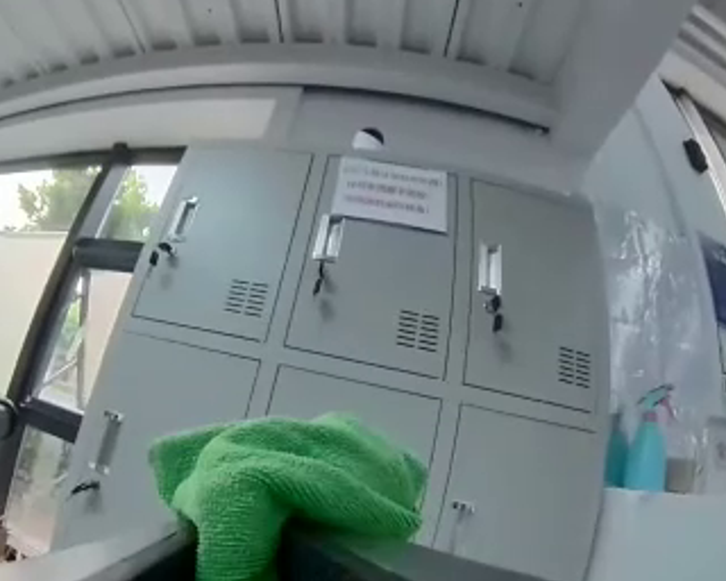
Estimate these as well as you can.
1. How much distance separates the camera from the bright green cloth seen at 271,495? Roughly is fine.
8 cm.
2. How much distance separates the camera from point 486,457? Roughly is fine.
51 cm.
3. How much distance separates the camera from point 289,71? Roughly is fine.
143 cm.
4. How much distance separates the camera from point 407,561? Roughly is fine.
7 cm.
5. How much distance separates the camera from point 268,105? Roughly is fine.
147 cm.
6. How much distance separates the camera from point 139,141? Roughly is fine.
163 cm.
